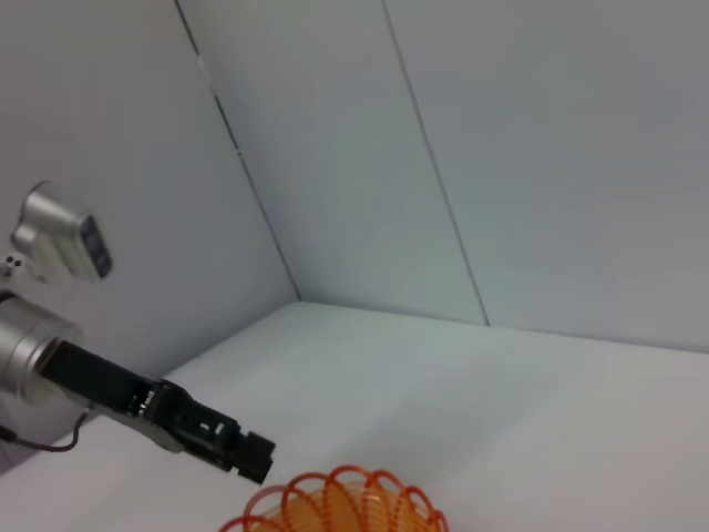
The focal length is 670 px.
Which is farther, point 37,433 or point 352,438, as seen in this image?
point 37,433

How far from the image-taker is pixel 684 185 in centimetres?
45.1

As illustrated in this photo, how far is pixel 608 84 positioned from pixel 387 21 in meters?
0.227

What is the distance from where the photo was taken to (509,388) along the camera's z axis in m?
0.549

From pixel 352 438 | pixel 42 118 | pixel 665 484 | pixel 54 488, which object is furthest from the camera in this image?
pixel 42 118

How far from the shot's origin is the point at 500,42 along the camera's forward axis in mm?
517

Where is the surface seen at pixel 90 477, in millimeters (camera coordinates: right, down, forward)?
(-277, 214, 691)

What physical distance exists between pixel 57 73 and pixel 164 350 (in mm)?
377

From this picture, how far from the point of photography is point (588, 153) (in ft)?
1.629

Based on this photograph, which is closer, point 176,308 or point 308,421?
point 308,421

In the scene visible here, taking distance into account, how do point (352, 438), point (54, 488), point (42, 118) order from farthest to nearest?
point (42, 118) → point (54, 488) → point (352, 438)

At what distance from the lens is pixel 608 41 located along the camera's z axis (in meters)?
0.447

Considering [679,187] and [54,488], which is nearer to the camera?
[679,187]

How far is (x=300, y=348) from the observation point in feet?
2.653

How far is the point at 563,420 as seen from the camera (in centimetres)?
48.1

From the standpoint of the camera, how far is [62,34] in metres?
0.845

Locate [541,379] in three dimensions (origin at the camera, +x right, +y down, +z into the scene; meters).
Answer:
(0.145, 0.091, 0.544)

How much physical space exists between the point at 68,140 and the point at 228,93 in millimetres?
212

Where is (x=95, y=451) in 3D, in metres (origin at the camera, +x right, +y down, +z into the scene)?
(-0.294, 0.204, 0.749)

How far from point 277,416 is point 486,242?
264 mm

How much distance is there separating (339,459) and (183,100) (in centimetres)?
59.3

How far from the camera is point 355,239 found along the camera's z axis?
81.5cm

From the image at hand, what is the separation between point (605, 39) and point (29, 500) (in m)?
0.681
